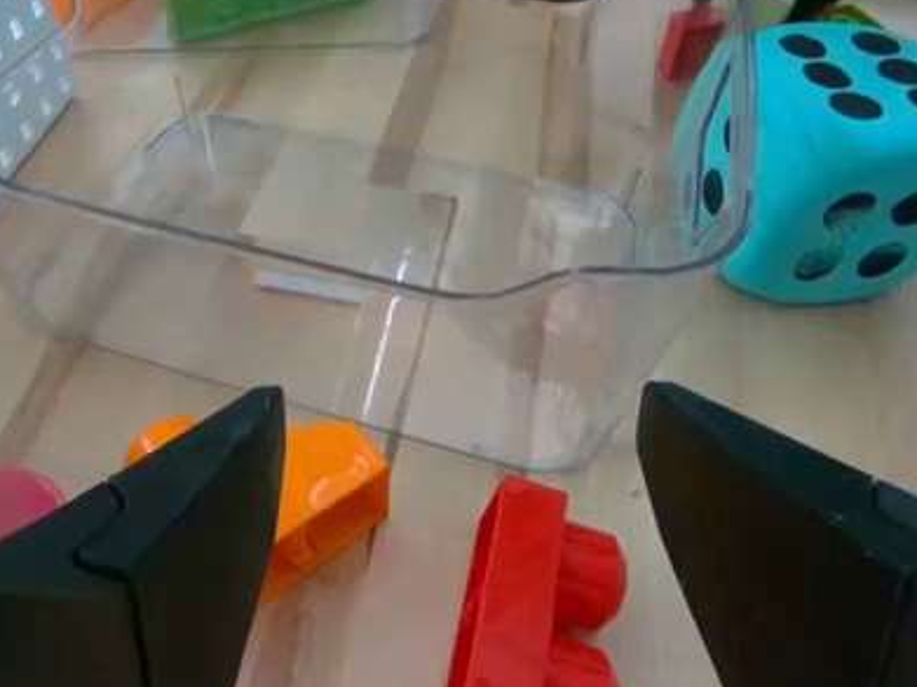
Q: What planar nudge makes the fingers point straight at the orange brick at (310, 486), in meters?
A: 0.034 m to the left and 0.069 m down
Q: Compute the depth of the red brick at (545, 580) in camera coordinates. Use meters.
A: 0.190 m
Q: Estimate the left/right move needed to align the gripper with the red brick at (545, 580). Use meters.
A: 0.027 m to the right
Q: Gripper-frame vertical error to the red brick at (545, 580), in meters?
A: 0.080 m down
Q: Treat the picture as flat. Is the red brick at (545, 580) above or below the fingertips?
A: below
